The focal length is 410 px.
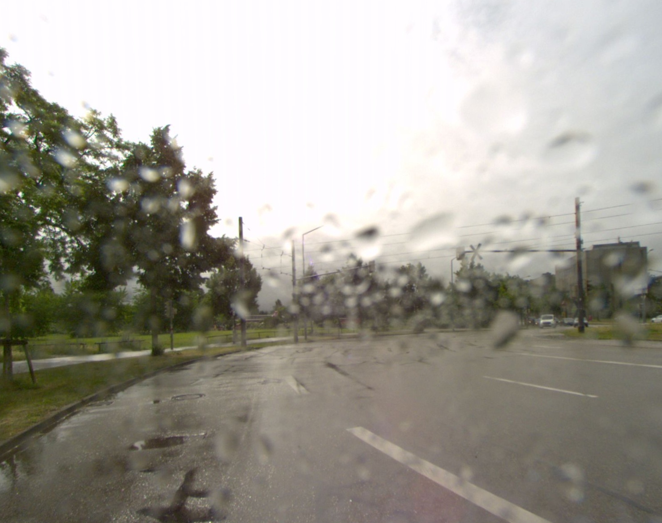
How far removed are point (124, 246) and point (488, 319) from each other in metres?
65.3

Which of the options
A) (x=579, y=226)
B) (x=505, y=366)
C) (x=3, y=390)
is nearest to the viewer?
(x=3, y=390)

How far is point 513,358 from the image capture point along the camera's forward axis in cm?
1398

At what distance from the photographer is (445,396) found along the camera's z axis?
794cm

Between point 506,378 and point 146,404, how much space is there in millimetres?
8574

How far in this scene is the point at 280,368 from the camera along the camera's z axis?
564 inches

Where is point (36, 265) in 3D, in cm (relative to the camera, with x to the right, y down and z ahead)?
(-675, 15, 956)

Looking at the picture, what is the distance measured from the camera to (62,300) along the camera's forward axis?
192 feet

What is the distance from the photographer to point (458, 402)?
24.0 feet

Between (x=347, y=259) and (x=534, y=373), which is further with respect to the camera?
(x=347, y=259)

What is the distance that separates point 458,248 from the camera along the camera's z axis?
29971 mm

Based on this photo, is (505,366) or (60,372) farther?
(60,372)

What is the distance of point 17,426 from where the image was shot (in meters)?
6.41

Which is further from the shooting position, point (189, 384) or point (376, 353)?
point (376, 353)

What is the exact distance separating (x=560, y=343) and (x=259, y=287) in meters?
30.8

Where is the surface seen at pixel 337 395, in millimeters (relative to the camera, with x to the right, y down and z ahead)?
(157, 2933, 8573)

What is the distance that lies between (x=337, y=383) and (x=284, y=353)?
1199cm

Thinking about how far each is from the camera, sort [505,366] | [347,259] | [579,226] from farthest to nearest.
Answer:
[347,259] → [579,226] → [505,366]

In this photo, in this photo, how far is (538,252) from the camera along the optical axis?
89.1 ft

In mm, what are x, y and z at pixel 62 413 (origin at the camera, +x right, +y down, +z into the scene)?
(-5114, 2893, 7516)

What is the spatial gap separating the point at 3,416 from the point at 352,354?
44.9ft

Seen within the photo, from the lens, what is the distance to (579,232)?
2622 cm

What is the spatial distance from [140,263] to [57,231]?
5.16 m
